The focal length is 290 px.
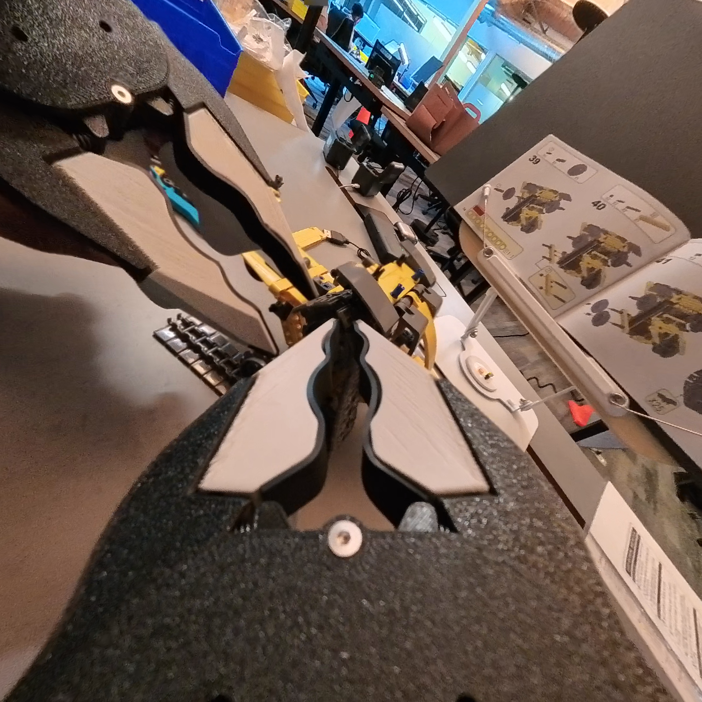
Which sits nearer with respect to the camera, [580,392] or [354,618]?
[354,618]

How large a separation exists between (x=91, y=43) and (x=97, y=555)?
0.161 m

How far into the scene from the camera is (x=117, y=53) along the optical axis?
10.9 centimetres

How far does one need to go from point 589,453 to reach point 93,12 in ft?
10.274

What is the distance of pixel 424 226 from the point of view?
3293 mm

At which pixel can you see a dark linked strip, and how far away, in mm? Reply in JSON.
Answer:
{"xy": [343, 387], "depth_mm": 171}

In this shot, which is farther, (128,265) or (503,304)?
(503,304)

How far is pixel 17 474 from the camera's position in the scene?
0.139 meters

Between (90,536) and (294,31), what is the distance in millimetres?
4547

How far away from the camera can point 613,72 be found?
32.1cm

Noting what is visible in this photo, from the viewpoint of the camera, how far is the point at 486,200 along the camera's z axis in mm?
357

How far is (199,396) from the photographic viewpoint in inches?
8.12

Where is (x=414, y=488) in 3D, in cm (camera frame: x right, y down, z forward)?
(1.4, 3.1, 6.6)

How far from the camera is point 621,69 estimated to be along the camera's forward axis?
12.52 inches

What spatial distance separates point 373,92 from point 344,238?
2.176 m

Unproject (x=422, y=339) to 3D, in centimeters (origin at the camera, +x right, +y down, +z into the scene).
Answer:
(4.9, -0.8, 20.4)

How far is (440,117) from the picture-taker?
1.816 meters
